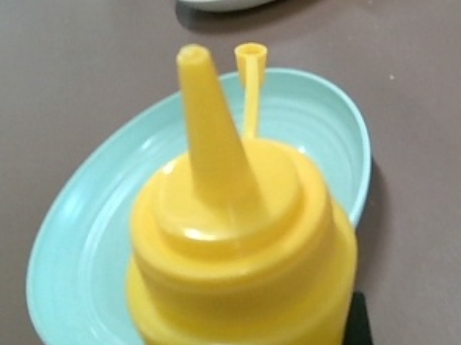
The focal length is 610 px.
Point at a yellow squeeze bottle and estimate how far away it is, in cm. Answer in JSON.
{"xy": [242, 267], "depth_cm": 9.7}
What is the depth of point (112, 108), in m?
0.475
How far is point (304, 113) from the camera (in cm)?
36.3
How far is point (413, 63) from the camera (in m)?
0.383
